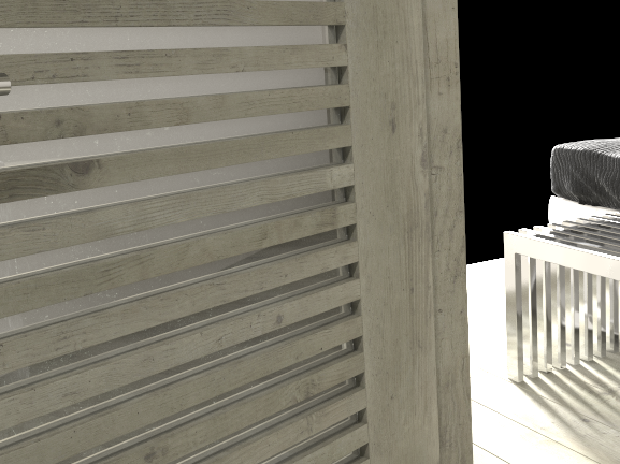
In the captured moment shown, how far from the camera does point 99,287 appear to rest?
4.12 ft

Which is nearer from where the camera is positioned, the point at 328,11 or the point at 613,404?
the point at 328,11

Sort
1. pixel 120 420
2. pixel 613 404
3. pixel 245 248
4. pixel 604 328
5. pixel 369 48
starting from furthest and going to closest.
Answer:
pixel 604 328 → pixel 613 404 → pixel 369 48 → pixel 245 248 → pixel 120 420

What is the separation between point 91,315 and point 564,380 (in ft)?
8.07

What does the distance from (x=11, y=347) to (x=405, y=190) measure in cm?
74

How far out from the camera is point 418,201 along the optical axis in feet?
5.62

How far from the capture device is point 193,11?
132 cm

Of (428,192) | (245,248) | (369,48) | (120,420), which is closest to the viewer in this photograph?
(120,420)

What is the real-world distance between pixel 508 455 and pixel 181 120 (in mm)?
1877

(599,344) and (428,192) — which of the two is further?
(599,344)

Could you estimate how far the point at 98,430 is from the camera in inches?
50.2

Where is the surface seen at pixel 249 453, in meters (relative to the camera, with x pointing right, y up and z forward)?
(-0.09, -0.33, 1.47)

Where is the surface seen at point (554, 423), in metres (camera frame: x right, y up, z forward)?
(0.80, -0.63, 3.01)

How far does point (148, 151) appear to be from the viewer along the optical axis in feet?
4.23

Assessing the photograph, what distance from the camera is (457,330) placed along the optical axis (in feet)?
6.00

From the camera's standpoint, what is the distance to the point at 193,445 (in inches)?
54.7

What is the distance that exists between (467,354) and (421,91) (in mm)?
534

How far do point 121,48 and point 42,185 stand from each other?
0.21 meters

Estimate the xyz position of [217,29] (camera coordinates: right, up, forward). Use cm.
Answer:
(-13, 29, 137)

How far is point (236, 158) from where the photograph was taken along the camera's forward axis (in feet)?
4.57

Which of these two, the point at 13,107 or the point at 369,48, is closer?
the point at 13,107

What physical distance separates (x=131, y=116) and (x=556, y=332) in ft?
8.36

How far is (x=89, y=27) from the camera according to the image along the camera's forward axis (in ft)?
4.05
